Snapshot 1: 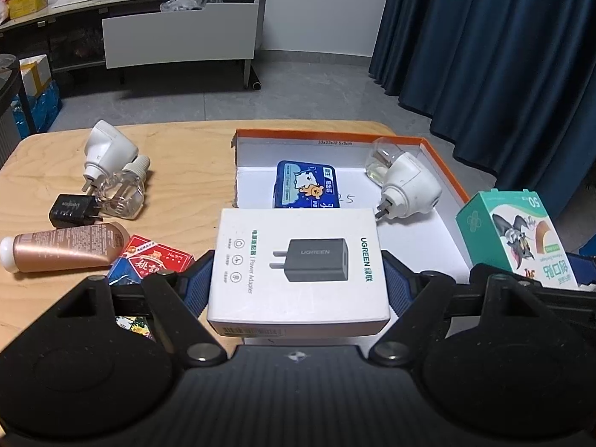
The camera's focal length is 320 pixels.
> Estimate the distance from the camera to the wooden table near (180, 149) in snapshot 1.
About 37.2 centimeters.
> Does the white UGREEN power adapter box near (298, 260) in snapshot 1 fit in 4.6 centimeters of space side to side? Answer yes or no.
No.
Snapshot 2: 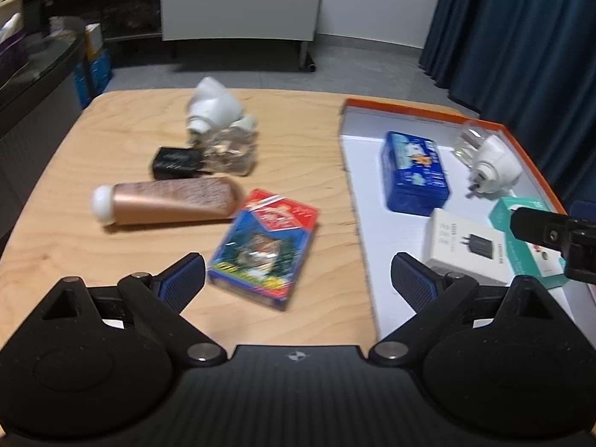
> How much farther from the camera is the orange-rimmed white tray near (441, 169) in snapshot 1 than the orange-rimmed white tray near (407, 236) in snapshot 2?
6.9 centimeters.
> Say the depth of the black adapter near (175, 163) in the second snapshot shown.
About 27.4 centimeters.
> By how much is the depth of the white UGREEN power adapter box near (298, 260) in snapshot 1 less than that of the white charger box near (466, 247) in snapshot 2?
10.1 centimeters.
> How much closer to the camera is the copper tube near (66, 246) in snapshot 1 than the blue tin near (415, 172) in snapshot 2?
7.1 centimeters.
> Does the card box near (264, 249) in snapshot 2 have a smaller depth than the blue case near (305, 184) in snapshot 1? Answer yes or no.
Yes.
